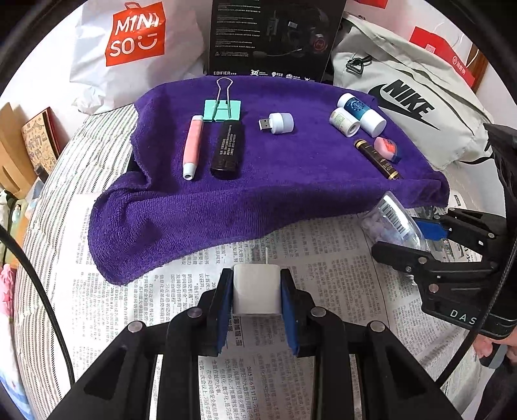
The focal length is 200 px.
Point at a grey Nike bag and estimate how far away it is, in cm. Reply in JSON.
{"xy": [395, 83], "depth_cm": 21.1}
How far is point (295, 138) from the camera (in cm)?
20.0
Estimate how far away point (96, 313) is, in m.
0.097
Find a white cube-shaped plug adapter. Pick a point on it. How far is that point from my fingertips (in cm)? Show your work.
Where the fingertips would meet: pixel (255, 276), depth ≈ 13.1 cm
White cube-shaped plug adapter: pixel (257, 293), depth ≈ 10.1 cm
Forward = object depth - fingertip depth = 10.1 - 13.1 = -3.0 cm
Right of the fingertips ≈ 0.1 cm
Down from the fingertips ≈ 0.2 cm
Straight-line distance = √(forward² + right² + down²) = √((-3.0)² + 0.1² + 0.2²) = 3.0 cm
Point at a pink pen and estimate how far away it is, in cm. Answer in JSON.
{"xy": [191, 155], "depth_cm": 15.1}
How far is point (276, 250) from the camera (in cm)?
14.1
